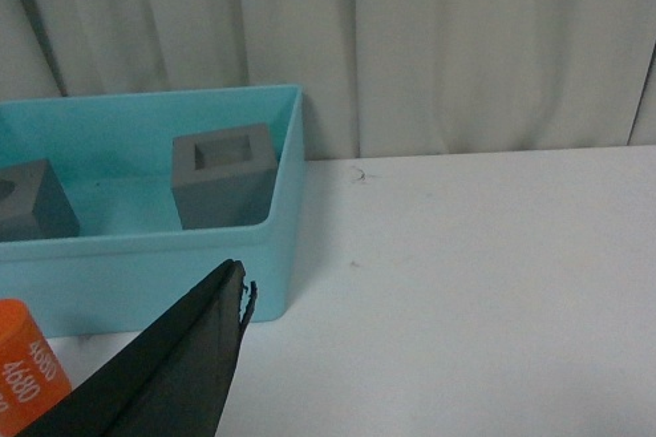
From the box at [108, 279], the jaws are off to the right as seen in the photo.
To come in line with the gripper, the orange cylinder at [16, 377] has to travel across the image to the right.
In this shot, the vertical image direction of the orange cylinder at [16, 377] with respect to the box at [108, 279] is down.
